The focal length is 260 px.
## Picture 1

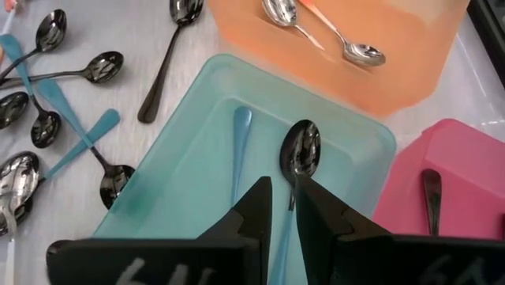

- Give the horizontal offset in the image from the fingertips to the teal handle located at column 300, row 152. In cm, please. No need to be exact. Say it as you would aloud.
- right three centimetres
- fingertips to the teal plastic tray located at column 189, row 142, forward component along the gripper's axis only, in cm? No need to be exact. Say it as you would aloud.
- seventeen centimetres
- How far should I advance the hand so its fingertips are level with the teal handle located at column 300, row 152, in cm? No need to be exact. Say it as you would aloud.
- fourteen centimetres
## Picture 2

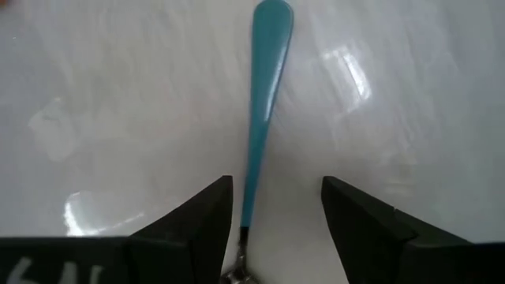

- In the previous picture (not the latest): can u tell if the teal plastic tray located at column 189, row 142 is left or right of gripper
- left
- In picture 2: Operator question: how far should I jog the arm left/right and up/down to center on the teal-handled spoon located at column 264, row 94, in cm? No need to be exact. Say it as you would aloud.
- left one centimetre / up four centimetres
